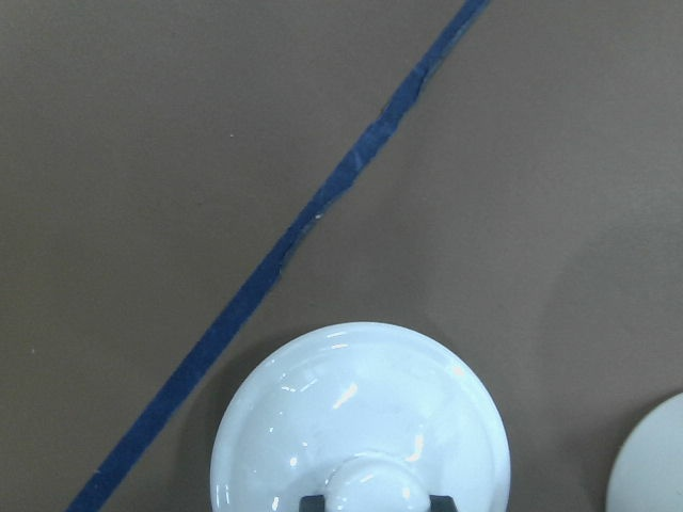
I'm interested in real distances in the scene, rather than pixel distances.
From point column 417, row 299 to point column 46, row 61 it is 17 cm.
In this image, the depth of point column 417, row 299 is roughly 19 cm.
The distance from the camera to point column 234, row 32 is 19 cm.
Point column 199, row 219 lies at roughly 18 cm from the camera.
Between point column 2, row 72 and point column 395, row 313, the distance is 17 cm.
